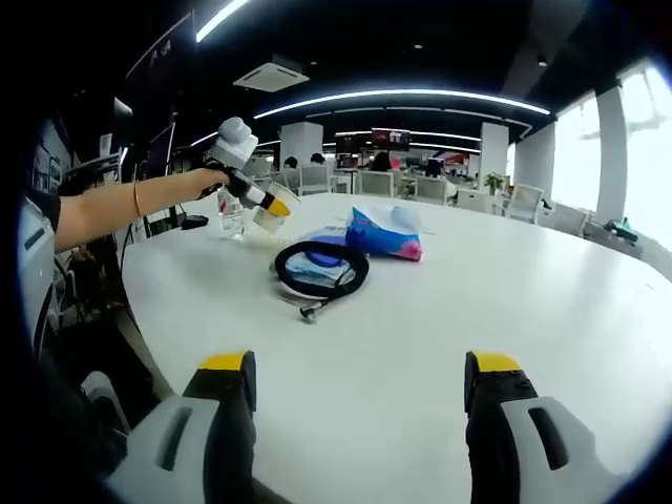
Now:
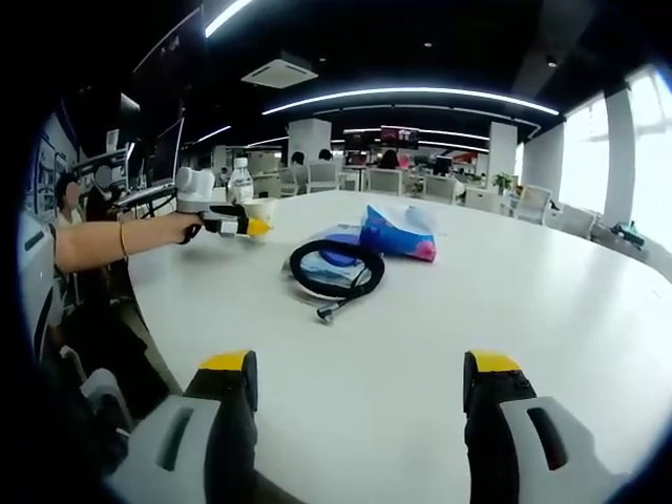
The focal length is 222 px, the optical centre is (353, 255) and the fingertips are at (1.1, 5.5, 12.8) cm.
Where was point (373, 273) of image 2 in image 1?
[357, 272]
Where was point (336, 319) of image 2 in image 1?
[319, 318]
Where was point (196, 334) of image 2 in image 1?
[186, 335]
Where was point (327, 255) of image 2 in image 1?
[312, 256]
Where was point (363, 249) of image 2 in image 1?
[349, 250]
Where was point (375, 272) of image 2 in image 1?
[359, 272]
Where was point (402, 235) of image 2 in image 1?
[387, 235]
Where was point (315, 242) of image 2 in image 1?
[301, 243]
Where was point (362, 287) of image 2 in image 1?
[345, 286]
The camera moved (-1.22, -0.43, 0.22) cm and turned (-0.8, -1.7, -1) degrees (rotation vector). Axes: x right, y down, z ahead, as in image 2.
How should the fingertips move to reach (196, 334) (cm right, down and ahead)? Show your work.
Match in image 1: (186, 335)
Lens distortion: too large to triangulate
Depth by eye ~ 18.4 cm
Right of the camera ~ -16.9 cm
Down from the camera ~ 8.5 cm
From the fingertips = (right, down, depth) - fingertips = (-16.9, 8.5, 18.4) - (1.1, 5.5, 12.8) = (-18.0, 3.0, 5.6) cm
Would the fingertips close on that exact spot? no
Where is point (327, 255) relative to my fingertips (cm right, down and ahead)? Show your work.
Match in image 1: (312, 256)
Lens distortion: small
Without the rotation = (312, 256) rotated by (0.8, 1.7, 1) degrees = (319, 252)
Disparity in x = 319 - 327 = -8 px, too small to triangulate
Depth by eye ~ 33.7 cm
Right of the camera = (x - centre x) * depth / focal length = (327 - 353) * 33.7 / 222 = -3.9 cm
Down from the camera = (y - centre y) * depth / focal length = (255 - 255) * 33.7 / 222 = 0.0 cm
From the fingertips = (right, down, depth) - fingertips = (-3.9, 0.0, 33.7) - (1.1, 5.5, 12.8) = (-5.0, -5.5, 20.9) cm
Would the fingertips close on that exact spot? no
